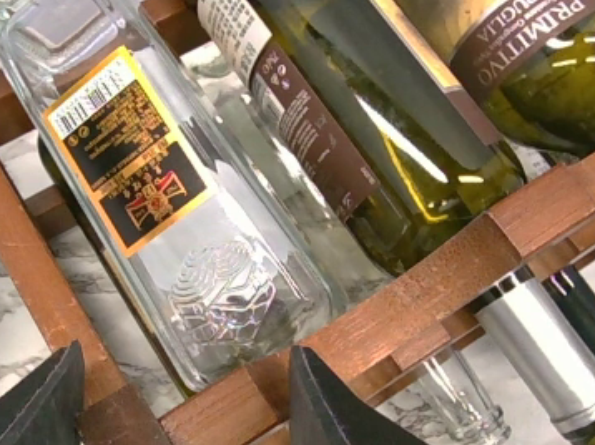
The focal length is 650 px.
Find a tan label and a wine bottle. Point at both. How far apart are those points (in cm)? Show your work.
Tan label: at (113, 130), depth ≈ 25.3 cm
Wine bottle: at (534, 32), depth ≈ 27.7 cm
Offset across the image ≈ 18.3 cm
Depth offset = 27.7 - 25.3 = 2.4 cm
Distance = √(offset across the image² + depth offset²) = √(18.3² + 2.4²) = 18.5 cm
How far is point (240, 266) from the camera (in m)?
0.239
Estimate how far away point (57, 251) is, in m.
0.452
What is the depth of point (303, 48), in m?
0.270
